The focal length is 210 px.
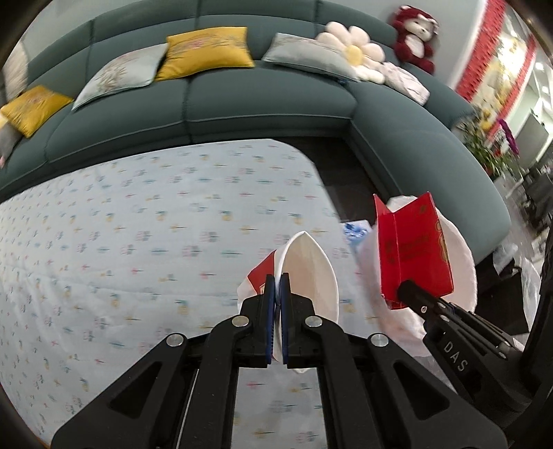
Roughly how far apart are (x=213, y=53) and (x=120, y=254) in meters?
0.86

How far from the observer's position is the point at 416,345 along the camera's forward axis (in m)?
0.21

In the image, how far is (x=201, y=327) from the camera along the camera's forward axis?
203 millimetres

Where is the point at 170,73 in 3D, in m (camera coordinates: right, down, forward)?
(-0.448, -0.638, 0.644)

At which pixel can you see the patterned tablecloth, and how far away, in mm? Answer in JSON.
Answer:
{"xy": [138, 249], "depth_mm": 239}

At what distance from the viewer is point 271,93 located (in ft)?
2.23

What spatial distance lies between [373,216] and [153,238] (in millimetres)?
904

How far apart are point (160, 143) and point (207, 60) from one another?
40.2 cm

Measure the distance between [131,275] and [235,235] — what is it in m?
0.15

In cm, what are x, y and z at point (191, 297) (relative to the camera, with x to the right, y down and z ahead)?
(-9.7, 8.4, 22.0)

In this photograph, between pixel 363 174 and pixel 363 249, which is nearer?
pixel 363 249

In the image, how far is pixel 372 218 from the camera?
2.981 ft

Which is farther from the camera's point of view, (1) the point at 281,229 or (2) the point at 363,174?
(2) the point at 363,174

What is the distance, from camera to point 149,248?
24.3 centimetres

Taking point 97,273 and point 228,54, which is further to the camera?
point 228,54

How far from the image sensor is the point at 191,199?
11.63 inches

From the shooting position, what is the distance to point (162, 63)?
0.67 m

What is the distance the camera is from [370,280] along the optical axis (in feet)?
0.84
